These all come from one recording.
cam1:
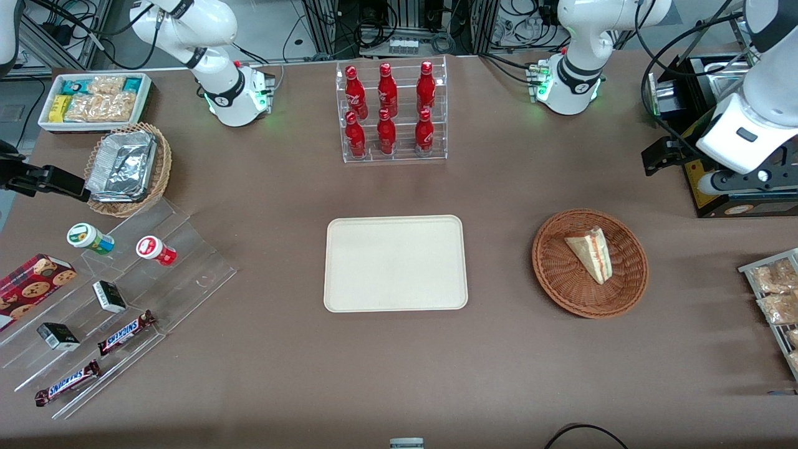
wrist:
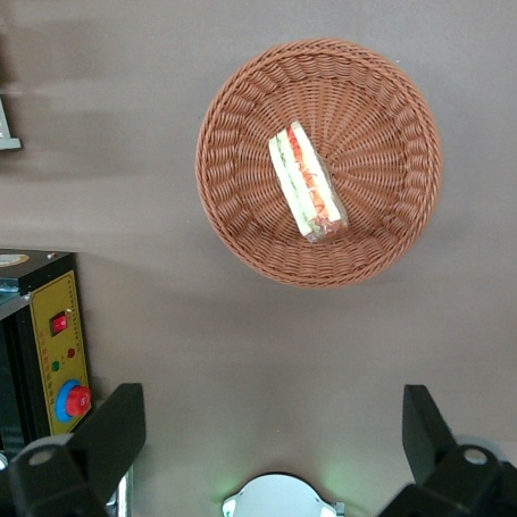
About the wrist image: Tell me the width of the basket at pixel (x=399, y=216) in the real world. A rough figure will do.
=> Approximately 292 mm.
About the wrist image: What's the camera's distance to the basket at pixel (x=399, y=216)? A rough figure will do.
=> I'd estimate 559 mm.
